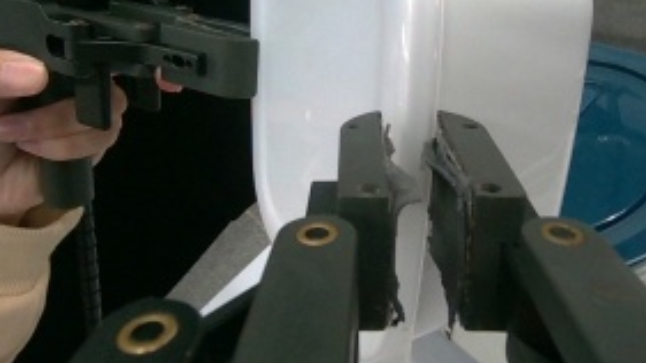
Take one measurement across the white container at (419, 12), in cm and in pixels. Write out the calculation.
True span ≈ 12.7 cm
Edges: (261, 61), (585, 55)
Span in pixels = sqrt((585 - 261)^2 + (61 - 55)^2) = 324 px
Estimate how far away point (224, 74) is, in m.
0.203
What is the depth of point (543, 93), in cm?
16.8
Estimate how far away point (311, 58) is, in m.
0.186
